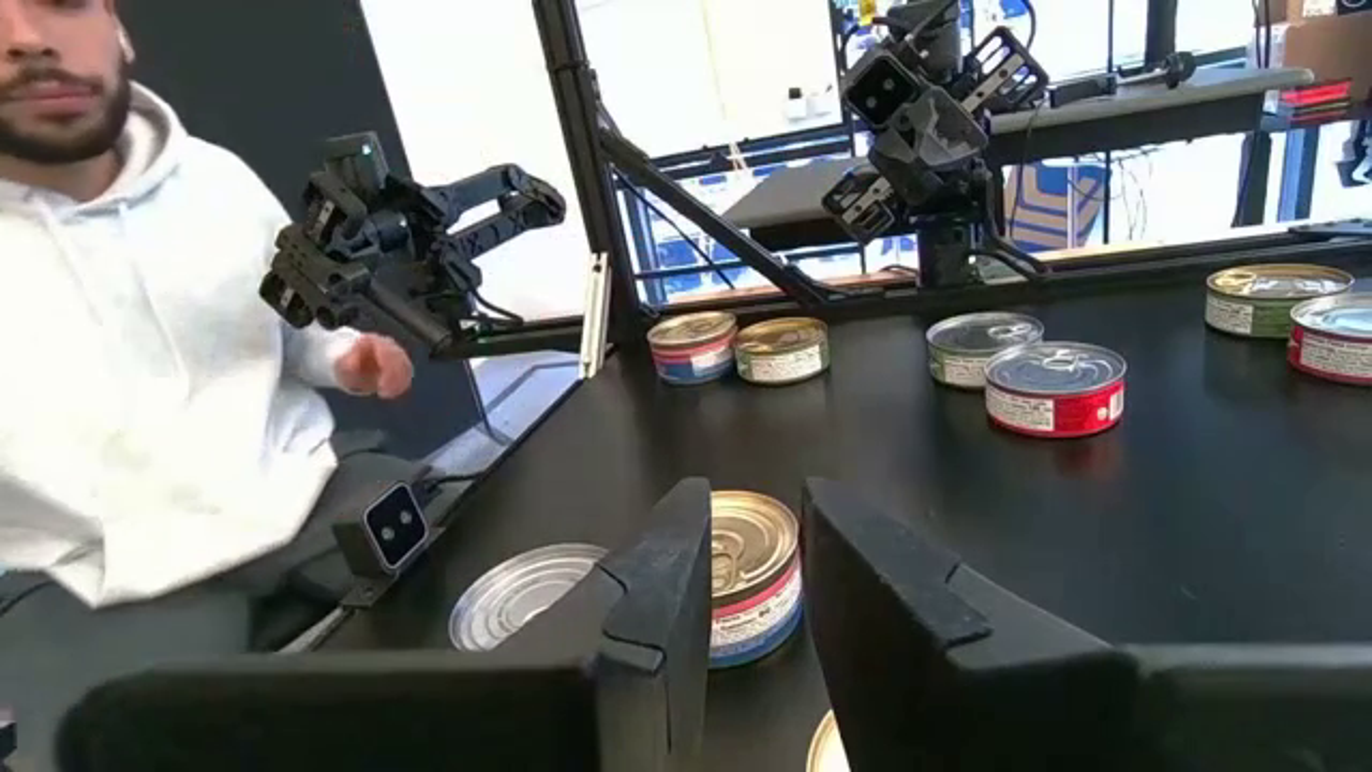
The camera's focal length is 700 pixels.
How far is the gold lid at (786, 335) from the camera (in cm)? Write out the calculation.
Physical span ≈ 7.9 cm
Opposite edges: (737, 340), (827, 331)
Span in the image = √((827 - 737)² + (340 - 331)²) = 90 px
Distance = focal length × physical span / span in the image = 700 × 7.9 / 90 = 61.4 cm
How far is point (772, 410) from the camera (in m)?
0.546
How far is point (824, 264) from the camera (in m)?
0.775
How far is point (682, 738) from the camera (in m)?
0.069
